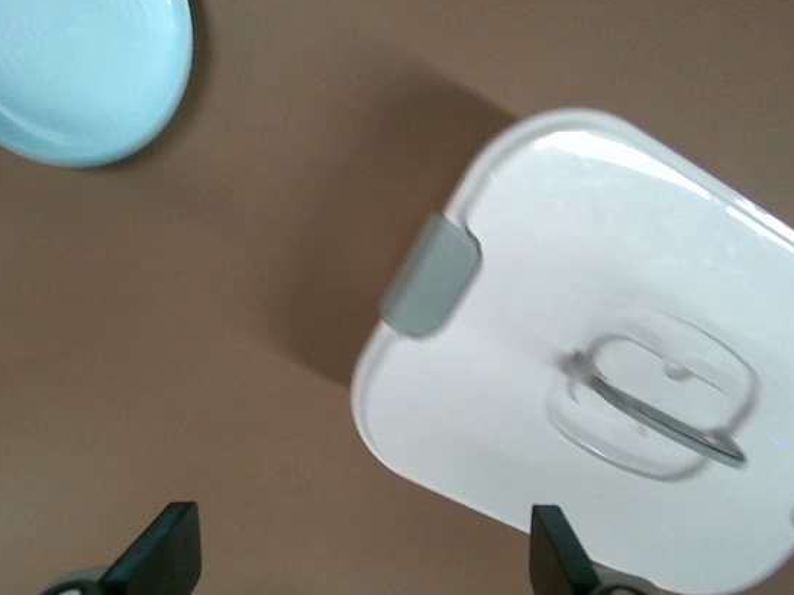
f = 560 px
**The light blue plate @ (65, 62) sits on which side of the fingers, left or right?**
Looks like left.

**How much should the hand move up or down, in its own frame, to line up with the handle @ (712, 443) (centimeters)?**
You'd move 2.5 centimeters down.

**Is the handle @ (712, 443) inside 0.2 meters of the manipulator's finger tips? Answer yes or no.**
no

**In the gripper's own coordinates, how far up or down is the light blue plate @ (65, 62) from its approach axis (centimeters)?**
You'd move 22.3 centimeters up.

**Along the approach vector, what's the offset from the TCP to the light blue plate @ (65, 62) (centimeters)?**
24.3 centimeters forward.

